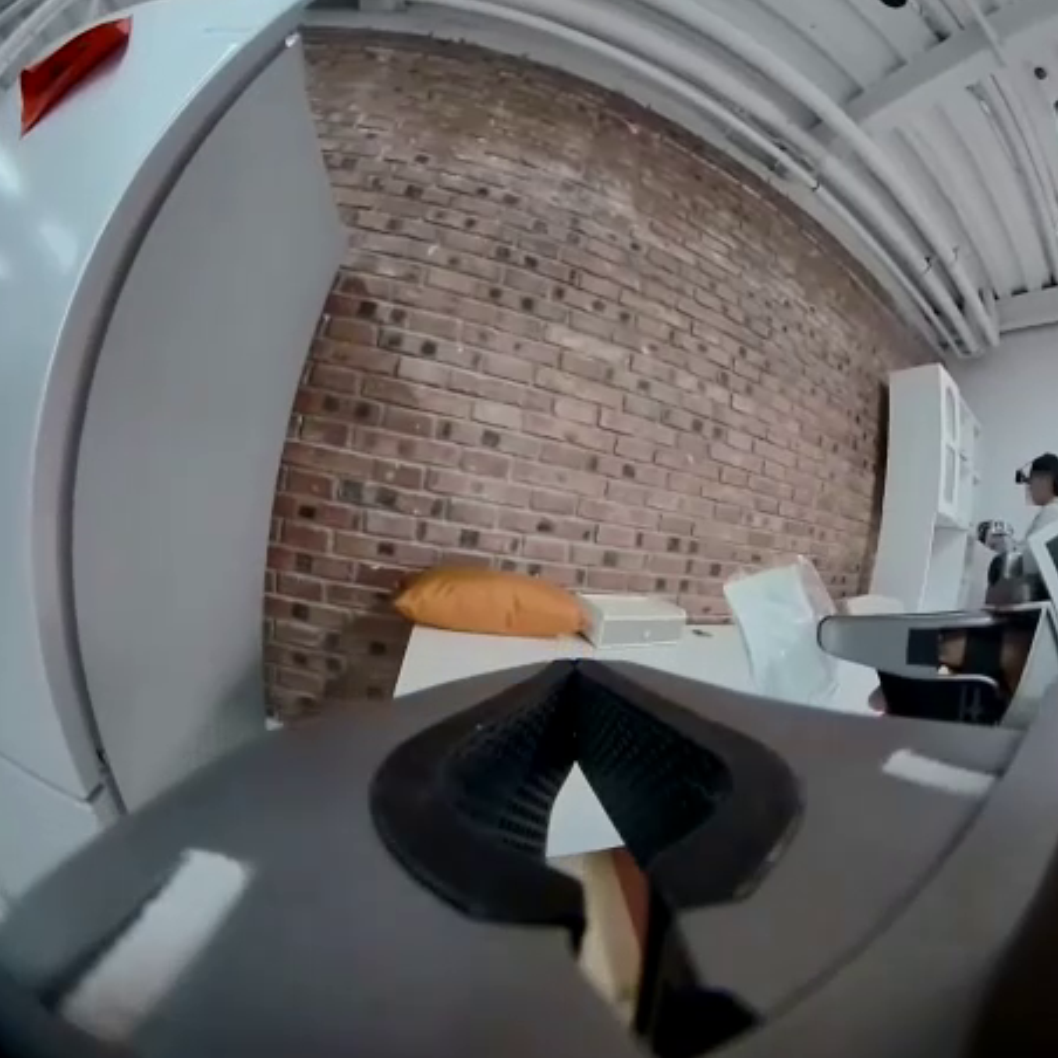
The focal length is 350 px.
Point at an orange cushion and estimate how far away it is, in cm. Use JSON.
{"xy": [445, 598], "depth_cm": 61.7}
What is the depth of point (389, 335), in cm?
71.0
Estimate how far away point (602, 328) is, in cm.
89.6
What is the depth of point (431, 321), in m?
0.742
